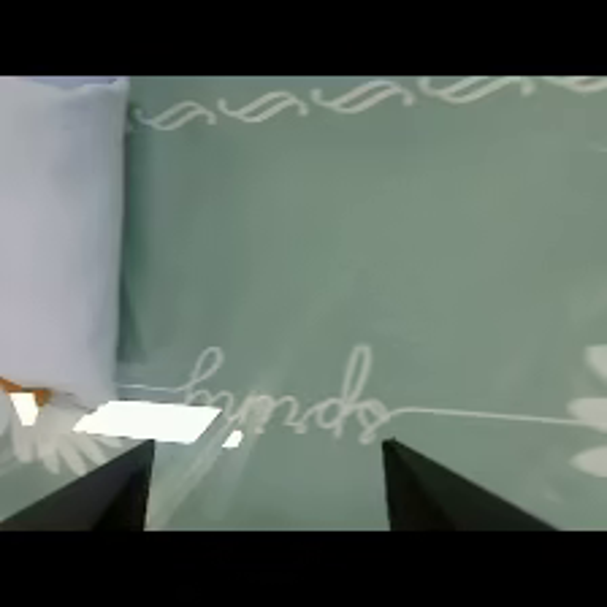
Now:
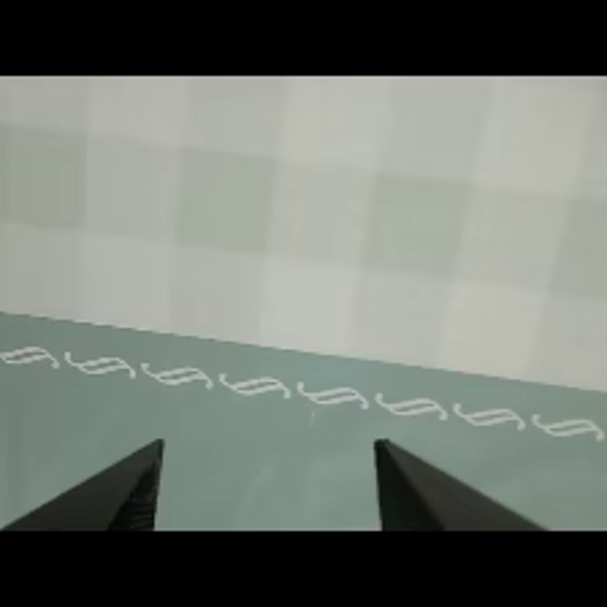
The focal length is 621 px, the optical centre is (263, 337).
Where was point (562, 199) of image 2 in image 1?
out of view
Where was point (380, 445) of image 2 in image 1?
on the gripper
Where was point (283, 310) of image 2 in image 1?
out of view
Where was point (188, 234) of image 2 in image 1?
out of view
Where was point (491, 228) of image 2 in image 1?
out of view
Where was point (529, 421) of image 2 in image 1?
out of view
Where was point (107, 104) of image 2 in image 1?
out of view
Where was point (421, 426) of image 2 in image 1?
out of view
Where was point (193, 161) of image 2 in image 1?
out of view
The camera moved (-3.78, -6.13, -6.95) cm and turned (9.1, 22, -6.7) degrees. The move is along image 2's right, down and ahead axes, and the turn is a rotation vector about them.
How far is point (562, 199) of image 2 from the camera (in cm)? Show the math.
In image 1: out of view, so can't triangulate
Depth by eye: about 26.1 cm
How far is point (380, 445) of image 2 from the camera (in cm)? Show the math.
In image 1: it moves with the camera, so can't triangulate
Depth by eye: about 19.1 cm
